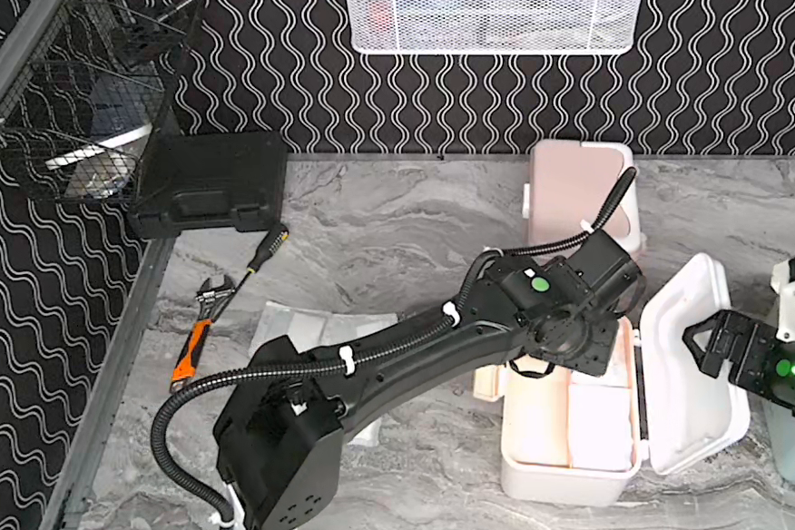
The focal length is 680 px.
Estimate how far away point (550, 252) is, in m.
0.65
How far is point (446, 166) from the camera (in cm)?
122.1
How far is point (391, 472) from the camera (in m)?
0.88
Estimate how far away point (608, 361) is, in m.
0.73
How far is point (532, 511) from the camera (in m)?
0.84
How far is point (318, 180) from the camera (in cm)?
119.9
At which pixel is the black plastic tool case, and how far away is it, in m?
(200, 184), 1.125 m
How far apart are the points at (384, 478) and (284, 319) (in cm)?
28.2
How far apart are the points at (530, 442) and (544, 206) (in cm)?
35.6
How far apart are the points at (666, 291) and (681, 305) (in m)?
0.02
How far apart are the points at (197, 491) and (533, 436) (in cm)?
37.3
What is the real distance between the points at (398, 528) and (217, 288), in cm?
46.3
